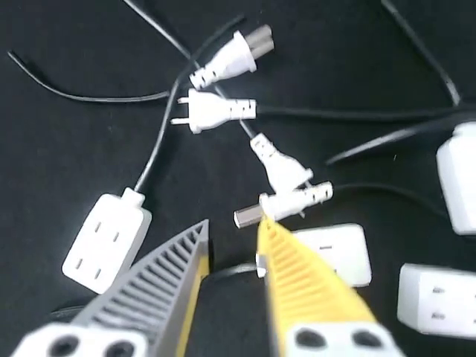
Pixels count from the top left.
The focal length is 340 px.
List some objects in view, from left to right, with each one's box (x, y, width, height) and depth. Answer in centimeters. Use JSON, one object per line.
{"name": "black cable", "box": [48, 304, 39, 19], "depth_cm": 20.1}
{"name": "white electrical plug", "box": [62, 188, 90, 106], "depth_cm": 18.3}
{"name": "black cable", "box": [123, 0, 134, 138], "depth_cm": 20.0}
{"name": "white electrical plug", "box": [171, 89, 86, 45], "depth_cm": 19.2}
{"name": "white electrical plug", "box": [190, 25, 84, 65], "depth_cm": 18.9}
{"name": "black cable", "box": [205, 262, 52, 18], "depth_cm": 19.2}
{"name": "white electrical plug", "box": [250, 133, 63, 61], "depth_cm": 18.2}
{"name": "black cable", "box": [257, 105, 219, 18], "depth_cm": 19.4}
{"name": "white electrical plug", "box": [259, 181, 74, 41], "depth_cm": 17.3}
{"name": "white power strip", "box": [293, 224, 79, 63], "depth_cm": 16.9}
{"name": "black cable", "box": [326, 112, 150, 53], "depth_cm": 18.0}
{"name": "white power strip", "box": [397, 263, 79, 75], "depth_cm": 15.9}
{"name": "white electrical plug", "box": [437, 122, 39, 113], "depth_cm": 17.6}

